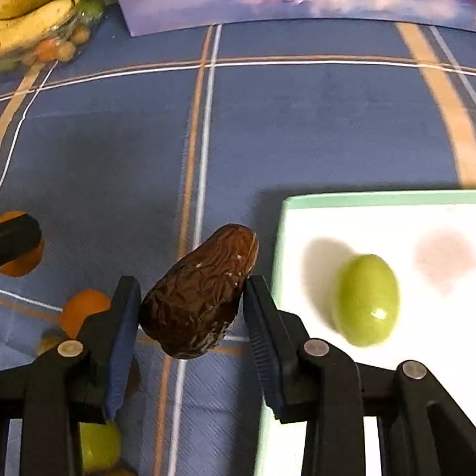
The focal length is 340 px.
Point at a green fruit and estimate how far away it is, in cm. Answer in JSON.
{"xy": [368, 298], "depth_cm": 14.3}
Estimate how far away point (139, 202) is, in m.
0.243
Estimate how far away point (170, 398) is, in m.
0.179
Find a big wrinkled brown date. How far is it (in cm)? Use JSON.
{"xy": [191, 308], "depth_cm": 10.8}
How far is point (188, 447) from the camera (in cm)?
16.1
